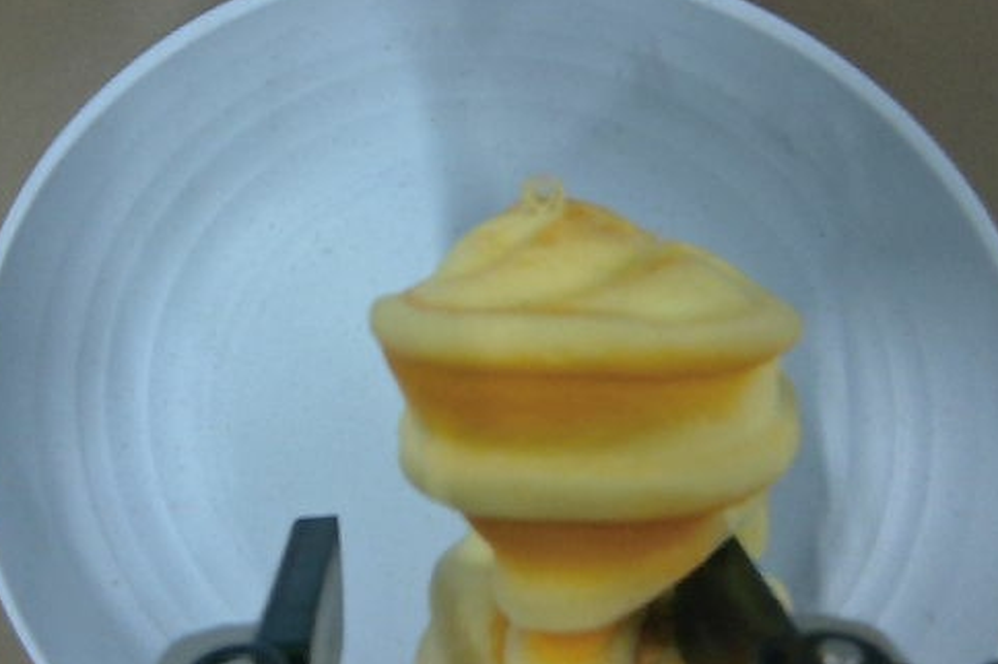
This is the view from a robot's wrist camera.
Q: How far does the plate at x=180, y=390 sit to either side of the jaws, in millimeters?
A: left 66
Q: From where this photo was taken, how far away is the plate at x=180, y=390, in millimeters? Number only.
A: 205
